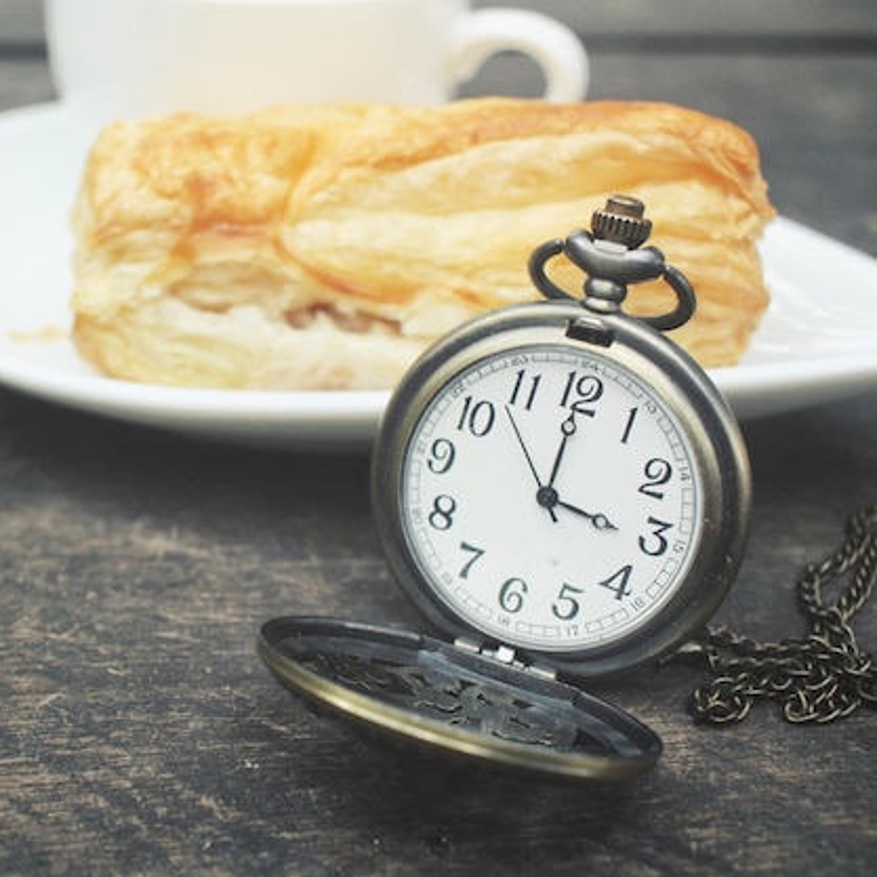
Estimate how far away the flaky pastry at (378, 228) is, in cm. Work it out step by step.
Edges: (75, 255), (775, 215)
Physical size ≈ 9.9 cm
Apparent size = √((775 − 75)² + (255 − 215)²) = 701 px
Focal length ≈ 2990 px
Distance from the camera = focal length × physical size / apparent size = 2990 × 9.9 / 701 = 42.2 cm
